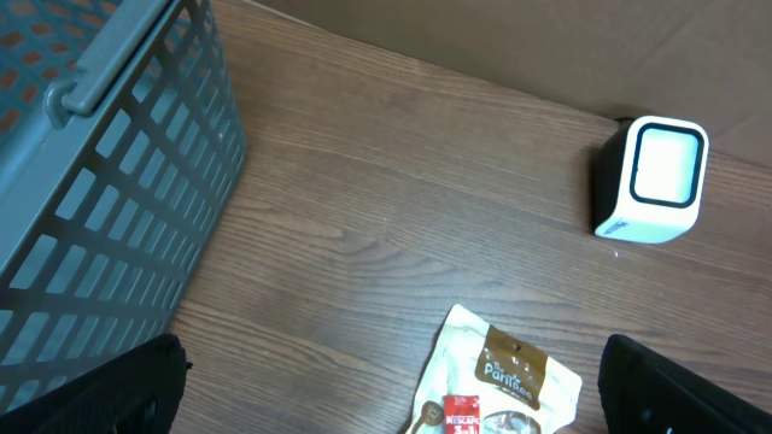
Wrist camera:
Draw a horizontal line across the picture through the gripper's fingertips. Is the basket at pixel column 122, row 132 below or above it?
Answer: Above.
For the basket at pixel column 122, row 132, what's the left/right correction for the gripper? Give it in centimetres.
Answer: 14.5 centimetres left.
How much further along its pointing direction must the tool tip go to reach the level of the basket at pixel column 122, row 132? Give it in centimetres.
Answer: 14.1 centimetres.
